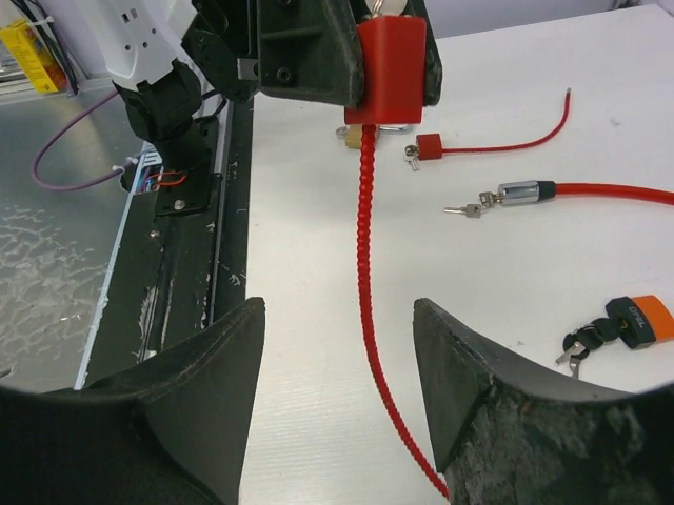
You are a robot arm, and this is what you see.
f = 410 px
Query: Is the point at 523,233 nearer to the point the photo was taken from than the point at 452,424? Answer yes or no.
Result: no
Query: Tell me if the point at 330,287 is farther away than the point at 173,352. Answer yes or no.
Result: yes
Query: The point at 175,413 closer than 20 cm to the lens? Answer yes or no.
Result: yes
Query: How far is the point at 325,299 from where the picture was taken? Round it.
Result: approximately 44 cm
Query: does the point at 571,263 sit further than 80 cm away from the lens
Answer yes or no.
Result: no
